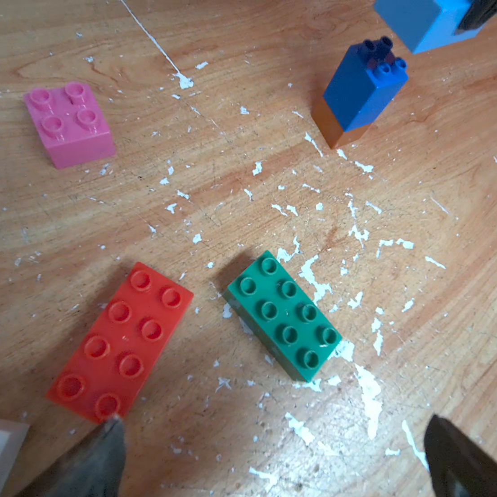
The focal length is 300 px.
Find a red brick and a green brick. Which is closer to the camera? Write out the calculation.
Red brick: at (120, 341), depth ~ 13.7 cm
Green brick: at (283, 316), depth ~ 16.3 cm
Depths: 13.7 < 16.3
Closer: red brick
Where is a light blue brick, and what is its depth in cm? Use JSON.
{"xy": [424, 21], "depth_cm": 13.6}
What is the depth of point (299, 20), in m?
0.268
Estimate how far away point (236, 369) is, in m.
0.167
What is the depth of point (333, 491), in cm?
16.4
